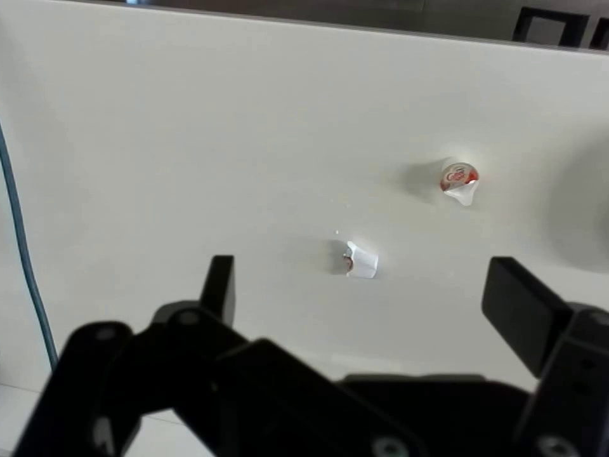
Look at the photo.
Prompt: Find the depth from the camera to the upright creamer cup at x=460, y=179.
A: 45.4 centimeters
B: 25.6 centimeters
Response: A

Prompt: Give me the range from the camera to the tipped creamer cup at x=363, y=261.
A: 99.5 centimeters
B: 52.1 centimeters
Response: B

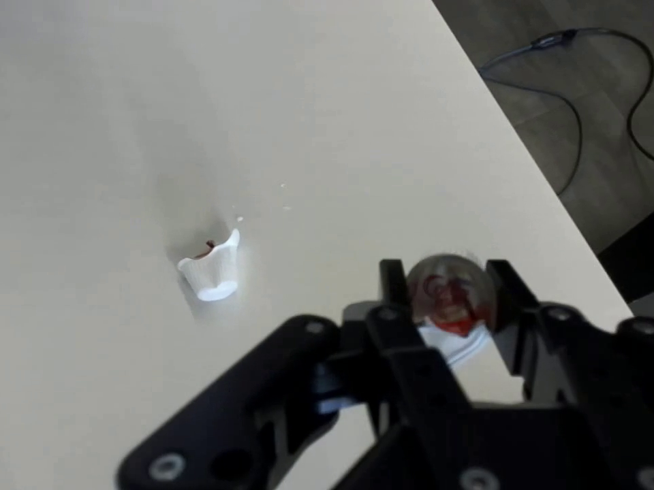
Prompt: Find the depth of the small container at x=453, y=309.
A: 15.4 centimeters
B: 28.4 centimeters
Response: A

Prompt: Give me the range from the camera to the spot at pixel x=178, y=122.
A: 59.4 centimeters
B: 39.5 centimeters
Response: B

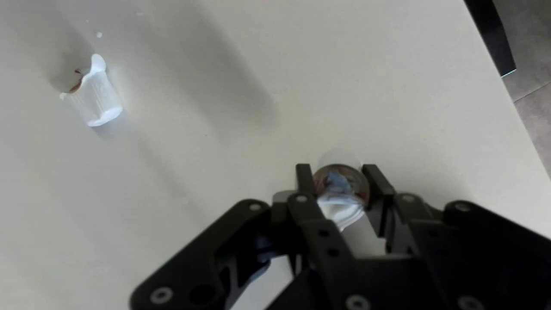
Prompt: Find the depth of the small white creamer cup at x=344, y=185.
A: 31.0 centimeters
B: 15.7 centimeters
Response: B

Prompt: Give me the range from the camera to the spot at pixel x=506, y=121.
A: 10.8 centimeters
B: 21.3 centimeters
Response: B

